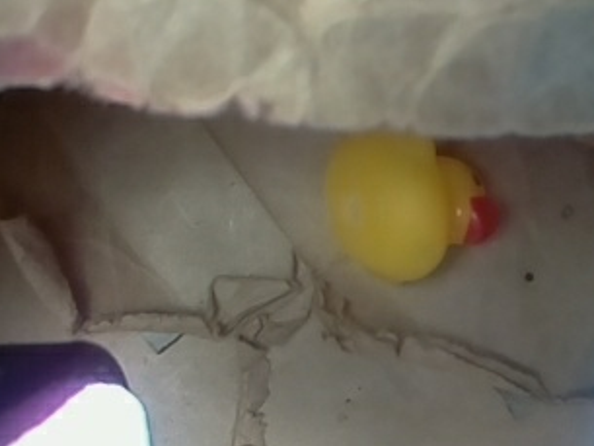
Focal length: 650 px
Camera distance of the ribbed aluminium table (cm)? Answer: no ribbed aluminium table visible
Tell me the distance from the viewpoint to the yellow duck. Give it in cm. Answer: 12.0cm
I'd like the distance from the camera to the point at (569, 213). Give it in cm. Answer: 13.7cm
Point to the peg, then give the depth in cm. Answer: not in this picture
